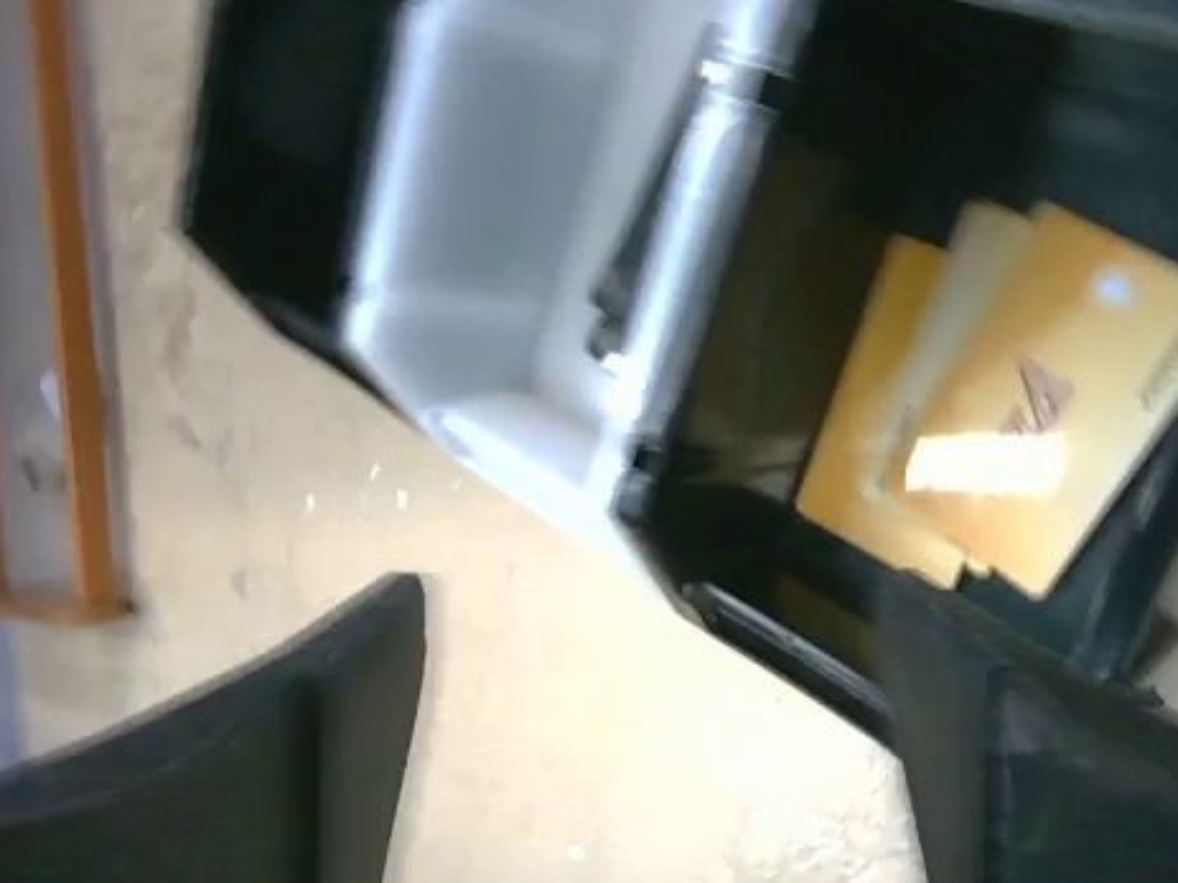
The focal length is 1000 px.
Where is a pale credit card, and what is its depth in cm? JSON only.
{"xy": [1102, 332], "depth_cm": 24.3}
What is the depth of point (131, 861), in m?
0.06
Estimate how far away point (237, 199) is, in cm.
38.8
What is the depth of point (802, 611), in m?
0.28
